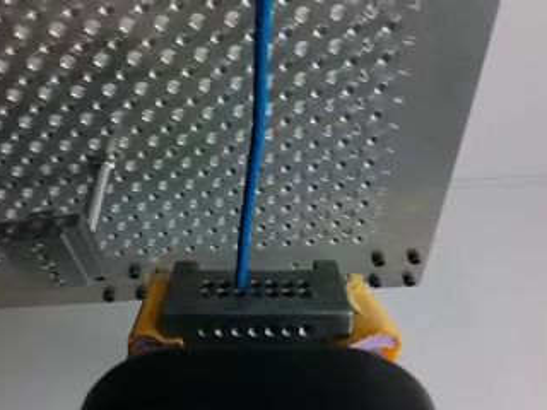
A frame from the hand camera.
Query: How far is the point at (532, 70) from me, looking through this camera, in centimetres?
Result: Roughly 91.7 centimetres.
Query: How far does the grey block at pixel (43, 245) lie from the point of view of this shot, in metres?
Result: Roughly 0.249 metres.
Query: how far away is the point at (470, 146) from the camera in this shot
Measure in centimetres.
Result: Roughly 104.6 centimetres.
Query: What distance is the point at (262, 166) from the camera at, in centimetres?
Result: Roughly 37.1 centimetres.
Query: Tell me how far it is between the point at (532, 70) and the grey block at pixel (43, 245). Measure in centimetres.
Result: Roughly 90.4 centimetres.
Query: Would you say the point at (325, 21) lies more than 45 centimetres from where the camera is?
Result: No.
